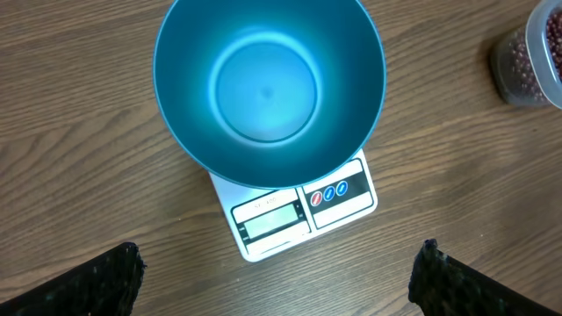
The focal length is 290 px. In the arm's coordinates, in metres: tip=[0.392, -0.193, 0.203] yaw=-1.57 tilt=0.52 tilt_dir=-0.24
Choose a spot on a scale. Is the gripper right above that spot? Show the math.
Scale: at (276, 218)
Where the gripper would land: (254, 202)
Offset right in the picture ≈ 0.022 m
Offset up in the picture ≈ -0.016 m
Picture right, in the arm's axes = (cos(yaw), sin(yaw)) = (cos(-1.57), sin(-1.57)) = (0.001, -1.000)
Picture up, in the arm's axes = (-sin(yaw), cos(yaw)) = (1.000, 0.001)
Move = offset right × picture right + offset up × picture up = 0.022 × (0.001, -1.000) + (-0.016) × (1.000, 0.001) = (-0.016, -0.022) m
New position = tip + move = (0.392, -0.193) + (-0.016, -0.022) = (0.376, -0.215) m
Length of the move = √((-0.016)² + (-0.022)²) = 0.027 m
Lined up (within 0.02 m)? 0.027 ≥ 0.02, so no
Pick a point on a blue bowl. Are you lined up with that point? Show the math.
Blue bowl: at (270, 66)
Where the gripper would land: (254, 202)
Offset right in the picture ≈ 0.011 m
Offset up in the picture ≈ 0.127 m
Picture right, in the arm's axes = (cos(yaw), sin(yaw)) = (cos(-1.57), sin(-1.57)) = (0.001, -1.000)
Picture up, in the arm's axes = (-sin(yaw), cos(yaw)) = (1.000, 0.001)
Move = offset right × picture right + offset up × picture up = 0.011 × (0.001, -1.000) + 0.127 × (1.000, 0.001) = (0.127, -0.011) m
New position = tip + move = (0.392, -0.193) + (0.127, -0.011) = (0.519, -0.204) m
Length of the move = √(0.127² + (-0.011)²) = 0.127 m
Lined up (within 0.02 m)? 0.127 ≥ 0.02, so no
